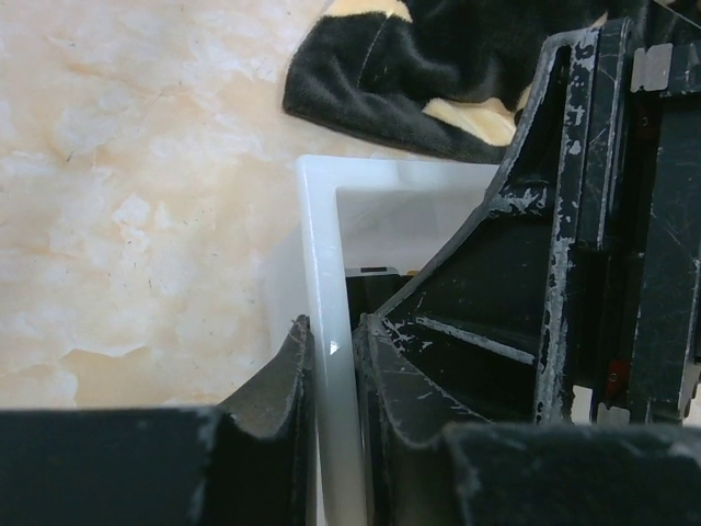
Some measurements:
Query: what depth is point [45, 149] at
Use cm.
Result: Approximately 21.6 centimeters
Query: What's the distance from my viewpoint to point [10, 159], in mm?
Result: Approximately 208 millimeters
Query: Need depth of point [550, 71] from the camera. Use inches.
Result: Approximately 4.4 inches
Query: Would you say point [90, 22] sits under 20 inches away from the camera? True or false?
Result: True
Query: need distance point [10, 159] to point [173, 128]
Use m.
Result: Approximately 0.075 meters
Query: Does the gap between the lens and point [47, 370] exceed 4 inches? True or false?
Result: True
